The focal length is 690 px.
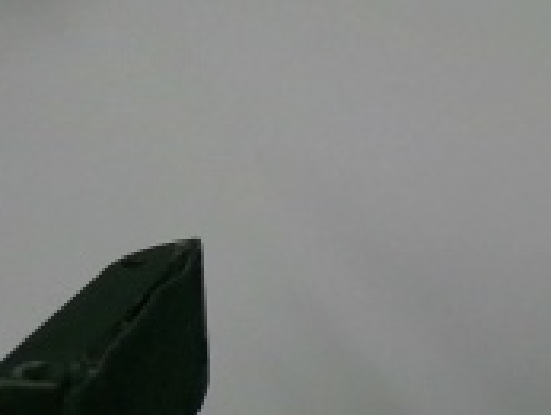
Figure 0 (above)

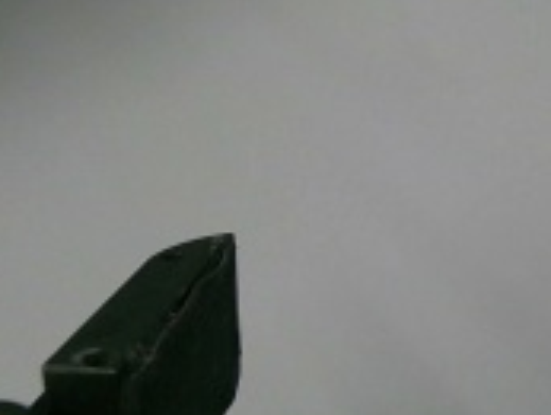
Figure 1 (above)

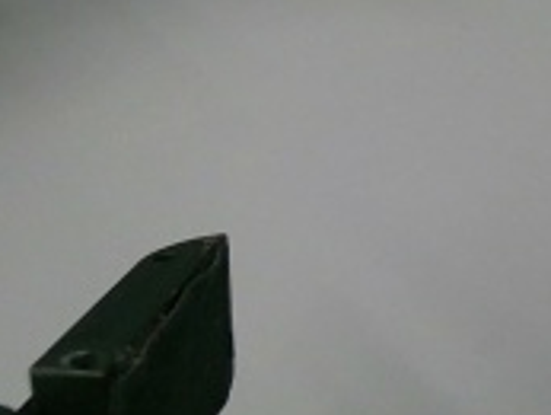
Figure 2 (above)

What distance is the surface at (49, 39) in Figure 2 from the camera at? The camera is 38.0 centimeters from the surface at (49, 39) in Figure 2.
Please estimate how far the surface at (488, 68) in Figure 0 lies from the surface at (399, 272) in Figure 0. It's about 10.0 centimeters.
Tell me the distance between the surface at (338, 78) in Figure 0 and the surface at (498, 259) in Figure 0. Looks like 10.1 centimeters.
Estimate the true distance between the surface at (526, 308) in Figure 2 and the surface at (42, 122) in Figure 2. Close to 22.6 centimeters.
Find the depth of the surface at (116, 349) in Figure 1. 7.4 centimeters, roughly.
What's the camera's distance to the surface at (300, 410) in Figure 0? Its depth is about 17.5 centimeters.
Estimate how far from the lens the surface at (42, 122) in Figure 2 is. Depth: 32.2 centimeters.
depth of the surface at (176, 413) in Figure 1 The depth is 8.0 centimeters.
